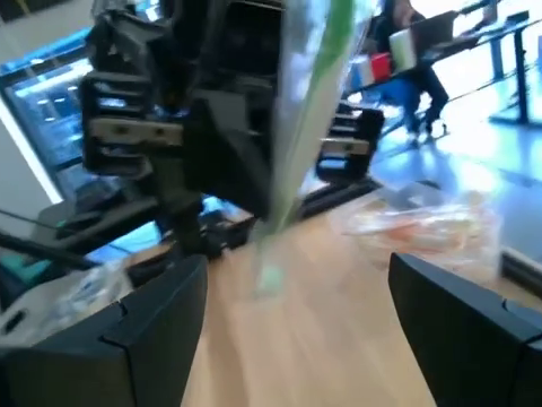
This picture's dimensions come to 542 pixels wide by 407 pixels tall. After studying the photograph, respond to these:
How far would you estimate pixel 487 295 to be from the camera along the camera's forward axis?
0.08m

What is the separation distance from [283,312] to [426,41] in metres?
2.39

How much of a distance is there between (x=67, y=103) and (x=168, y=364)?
13.078 ft

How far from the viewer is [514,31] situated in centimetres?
236.9

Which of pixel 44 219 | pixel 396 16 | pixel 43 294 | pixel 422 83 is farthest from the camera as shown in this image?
pixel 422 83

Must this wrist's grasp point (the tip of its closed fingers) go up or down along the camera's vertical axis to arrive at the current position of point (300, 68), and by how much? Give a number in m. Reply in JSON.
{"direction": "up", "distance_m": 0.064}

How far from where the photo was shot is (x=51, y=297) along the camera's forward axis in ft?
2.11

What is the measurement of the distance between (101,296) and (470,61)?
13.559 feet

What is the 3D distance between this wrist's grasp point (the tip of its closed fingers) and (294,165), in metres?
0.04

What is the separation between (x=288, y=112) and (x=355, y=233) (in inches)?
15.08

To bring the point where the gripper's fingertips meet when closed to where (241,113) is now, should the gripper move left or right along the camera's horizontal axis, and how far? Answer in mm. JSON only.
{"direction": "left", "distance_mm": 26}

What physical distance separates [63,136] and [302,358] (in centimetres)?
381.3

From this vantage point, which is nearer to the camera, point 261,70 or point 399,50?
point 261,70

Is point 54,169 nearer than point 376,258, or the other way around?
point 376,258

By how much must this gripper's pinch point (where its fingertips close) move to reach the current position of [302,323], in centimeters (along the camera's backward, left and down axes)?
(-35.7, -2.9, 13.5)

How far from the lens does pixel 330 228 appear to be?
2.183 feet

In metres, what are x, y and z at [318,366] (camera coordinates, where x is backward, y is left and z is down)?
(-0.396, -0.052, 0.177)

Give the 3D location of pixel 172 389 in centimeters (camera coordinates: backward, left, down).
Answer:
(-7.8, 2.1, 4.0)

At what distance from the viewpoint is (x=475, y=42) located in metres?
2.32

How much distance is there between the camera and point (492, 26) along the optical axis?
242.2 cm

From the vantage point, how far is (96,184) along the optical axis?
1.30 metres

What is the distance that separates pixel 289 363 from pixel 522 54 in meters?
3.17

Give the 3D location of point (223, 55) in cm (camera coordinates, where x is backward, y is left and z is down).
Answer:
(-21.9, 2.9, -8.9)

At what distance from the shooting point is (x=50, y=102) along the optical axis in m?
3.37

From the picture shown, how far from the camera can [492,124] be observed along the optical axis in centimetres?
309.6

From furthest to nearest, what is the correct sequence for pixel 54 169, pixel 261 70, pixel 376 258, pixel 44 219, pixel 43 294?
pixel 54 169 > pixel 44 219 > pixel 43 294 > pixel 376 258 > pixel 261 70

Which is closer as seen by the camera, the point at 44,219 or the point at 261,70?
the point at 261,70
